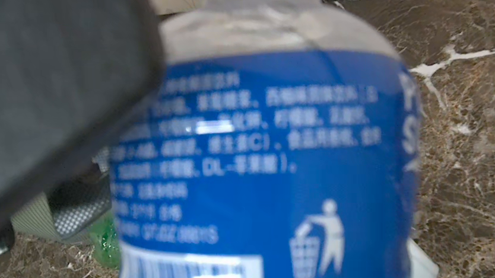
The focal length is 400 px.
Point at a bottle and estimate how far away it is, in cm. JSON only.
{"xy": [265, 169], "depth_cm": 5.4}
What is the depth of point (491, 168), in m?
0.308
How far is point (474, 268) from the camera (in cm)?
28.4
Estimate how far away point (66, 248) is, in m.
0.503
